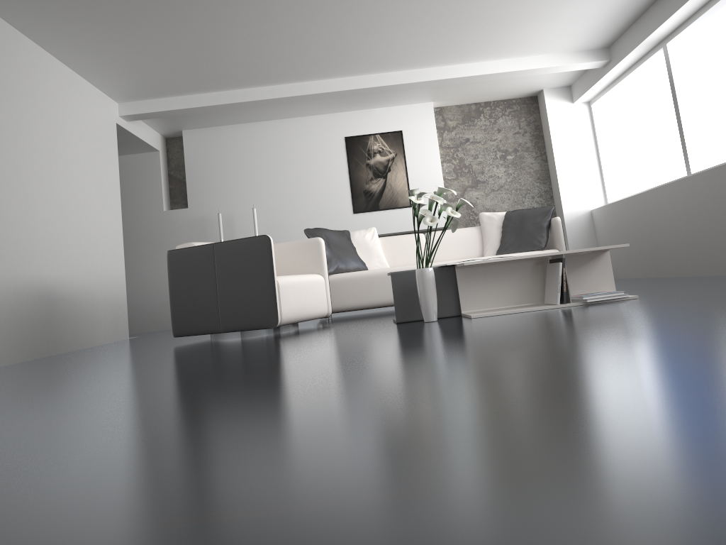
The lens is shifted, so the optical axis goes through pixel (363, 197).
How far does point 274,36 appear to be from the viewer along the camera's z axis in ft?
18.0

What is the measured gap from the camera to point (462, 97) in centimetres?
805

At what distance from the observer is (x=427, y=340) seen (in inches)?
99.5

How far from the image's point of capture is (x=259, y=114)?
777cm

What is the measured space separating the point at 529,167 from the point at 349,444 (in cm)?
762

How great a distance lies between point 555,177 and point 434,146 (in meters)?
1.60

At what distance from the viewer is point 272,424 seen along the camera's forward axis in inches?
48.0

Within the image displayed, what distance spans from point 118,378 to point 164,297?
554 cm

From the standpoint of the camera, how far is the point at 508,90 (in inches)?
314

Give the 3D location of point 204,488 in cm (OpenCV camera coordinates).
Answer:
(-21, 39, 85)

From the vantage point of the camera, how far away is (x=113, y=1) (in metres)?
4.55

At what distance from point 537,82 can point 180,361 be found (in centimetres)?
613

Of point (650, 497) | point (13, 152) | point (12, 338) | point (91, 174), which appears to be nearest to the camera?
point (650, 497)

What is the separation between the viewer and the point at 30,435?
1.41 metres

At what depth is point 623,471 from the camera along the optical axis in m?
0.72

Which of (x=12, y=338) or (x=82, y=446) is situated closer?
(x=82, y=446)

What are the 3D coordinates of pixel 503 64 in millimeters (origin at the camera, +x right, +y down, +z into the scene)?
(1520, -1438, 6774)

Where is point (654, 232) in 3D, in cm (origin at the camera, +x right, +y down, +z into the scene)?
(291, 35, 623)

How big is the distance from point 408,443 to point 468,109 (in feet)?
25.2

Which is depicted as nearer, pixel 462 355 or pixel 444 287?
pixel 462 355

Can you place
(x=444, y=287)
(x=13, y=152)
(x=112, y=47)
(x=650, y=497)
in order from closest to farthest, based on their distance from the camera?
(x=650, y=497)
(x=444, y=287)
(x=13, y=152)
(x=112, y=47)

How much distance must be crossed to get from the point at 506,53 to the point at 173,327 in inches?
172

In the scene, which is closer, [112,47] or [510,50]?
[112,47]
